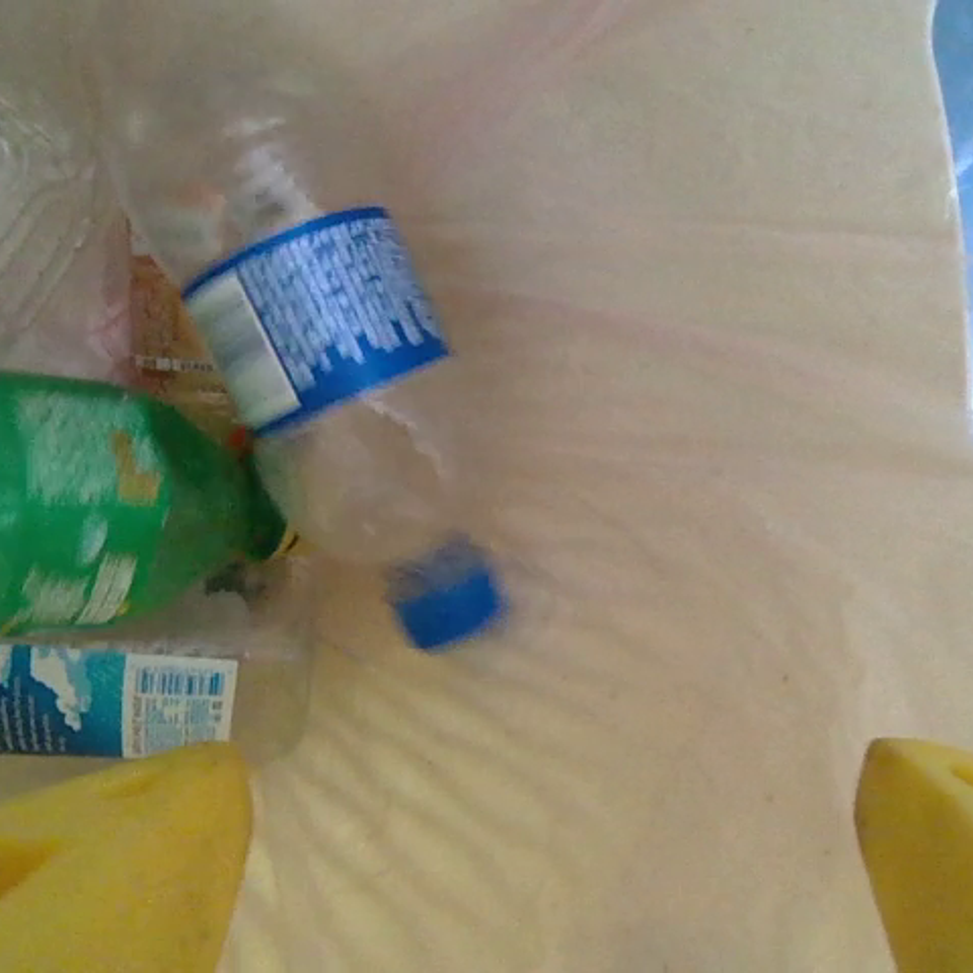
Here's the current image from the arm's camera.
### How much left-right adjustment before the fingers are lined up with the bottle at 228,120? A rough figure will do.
73 millimetres left

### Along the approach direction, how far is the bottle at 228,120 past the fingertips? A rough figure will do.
approximately 129 millimetres

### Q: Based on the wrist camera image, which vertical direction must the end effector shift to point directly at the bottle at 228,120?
up

